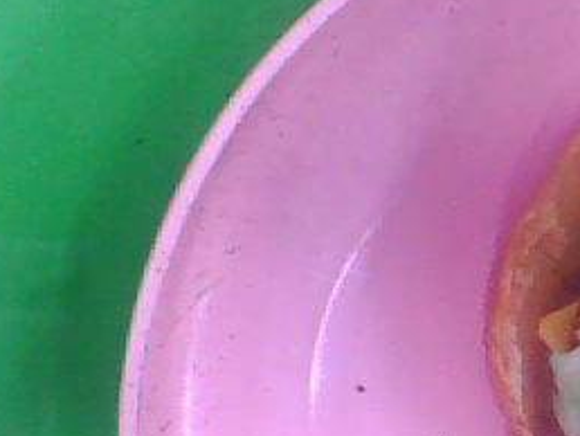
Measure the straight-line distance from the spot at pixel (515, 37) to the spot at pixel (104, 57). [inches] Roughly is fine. 3 inches
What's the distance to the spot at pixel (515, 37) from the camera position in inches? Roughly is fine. 9 inches
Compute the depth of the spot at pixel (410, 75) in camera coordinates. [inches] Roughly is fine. 9 inches
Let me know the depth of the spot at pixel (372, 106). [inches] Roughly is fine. 9 inches
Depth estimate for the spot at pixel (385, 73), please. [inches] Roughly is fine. 9 inches
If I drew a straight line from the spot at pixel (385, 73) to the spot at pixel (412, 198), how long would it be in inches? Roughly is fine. 1 inch
